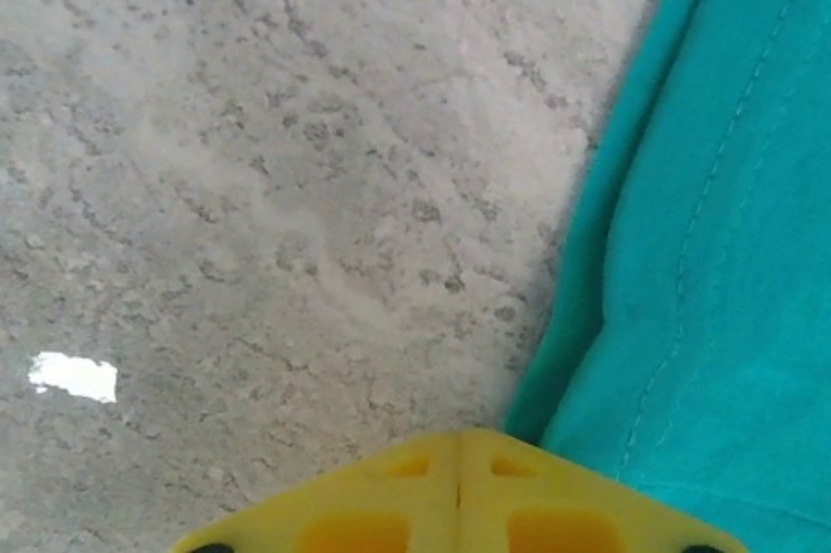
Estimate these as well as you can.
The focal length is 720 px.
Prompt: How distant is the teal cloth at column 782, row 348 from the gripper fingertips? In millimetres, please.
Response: 50 millimetres.

